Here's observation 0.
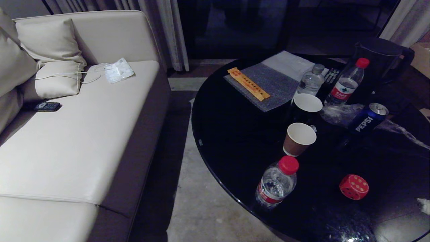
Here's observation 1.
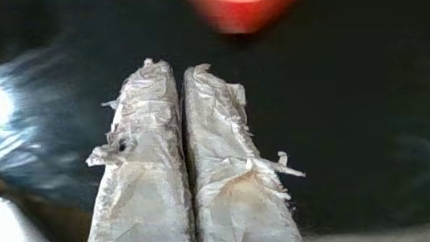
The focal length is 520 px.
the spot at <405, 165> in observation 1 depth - 0.313 metres
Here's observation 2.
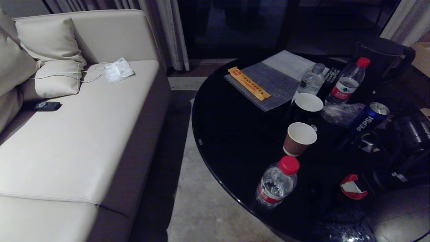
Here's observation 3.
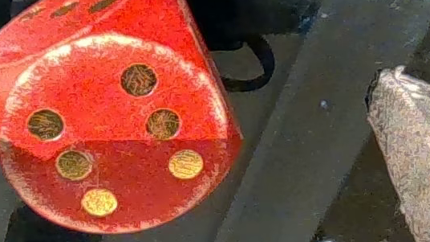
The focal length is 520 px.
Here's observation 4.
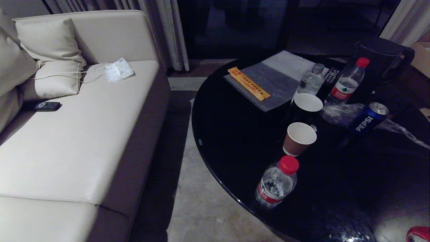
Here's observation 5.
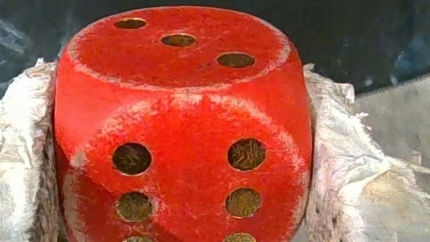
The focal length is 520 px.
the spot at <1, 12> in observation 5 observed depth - 0.253 metres
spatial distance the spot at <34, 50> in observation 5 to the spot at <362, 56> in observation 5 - 0.165 metres
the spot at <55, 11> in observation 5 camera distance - 0.256 metres
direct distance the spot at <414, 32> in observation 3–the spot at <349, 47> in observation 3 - 0.021 metres
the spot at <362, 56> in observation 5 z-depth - 0.268 metres
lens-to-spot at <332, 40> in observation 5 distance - 0.268 metres
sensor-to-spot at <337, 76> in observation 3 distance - 0.177 metres
